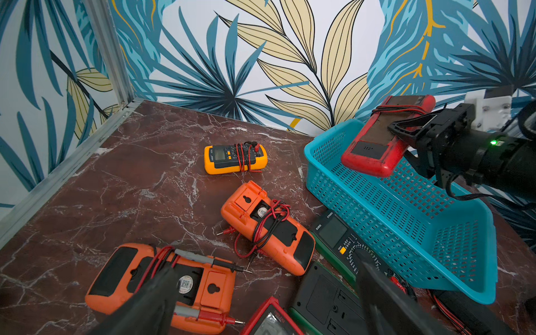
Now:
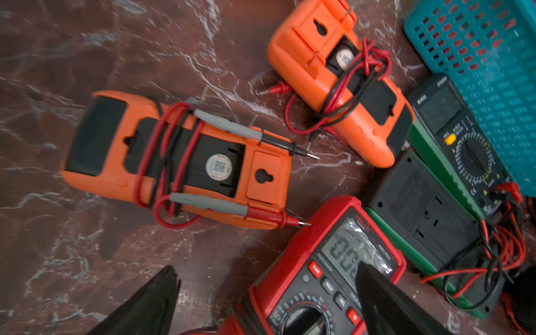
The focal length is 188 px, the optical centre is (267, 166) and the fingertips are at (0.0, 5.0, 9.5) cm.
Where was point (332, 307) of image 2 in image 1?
out of view
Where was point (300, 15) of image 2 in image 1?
[236, 195]
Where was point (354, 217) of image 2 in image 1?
[273, 312]
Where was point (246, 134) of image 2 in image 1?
[204, 260]
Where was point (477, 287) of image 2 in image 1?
out of view
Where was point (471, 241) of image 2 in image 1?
[373, 328]
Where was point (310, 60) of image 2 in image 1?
[241, 215]
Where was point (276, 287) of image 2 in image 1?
out of view
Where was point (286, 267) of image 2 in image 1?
out of view
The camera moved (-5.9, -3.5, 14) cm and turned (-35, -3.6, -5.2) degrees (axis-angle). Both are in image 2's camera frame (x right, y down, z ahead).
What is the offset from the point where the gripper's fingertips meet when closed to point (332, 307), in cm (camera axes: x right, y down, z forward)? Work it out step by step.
In image 1: out of view, so can't triangulate
Depth ≈ 14.6 cm
Right of the camera ≈ 5.1 cm
Down from the camera ≈ 10.3 cm
From the fingertips = (right, down, depth) - fingertips = (5.1, 10.3, 14.6) - (0.0, 5.0, 9.5) = (5.1, 5.3, 5.1) cm
Between the fingers? no
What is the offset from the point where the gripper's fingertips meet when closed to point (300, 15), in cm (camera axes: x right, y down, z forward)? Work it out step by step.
In image 1: (236, 195)
Lens distortion: small, but non-square pixels can throw off triangulation
Depth ≈ 16.6 cm
Right of the camera ≈ 2.9 cm
Down from the camera ≈ -12.5 cm
From the fingertips = (right, down, depth) - fingertips = (2.9, -12.5, 16.6) - (0.0, 5.0, 9.5) = (2.9, -17.5, 7.1) cm
Between the fingers? no
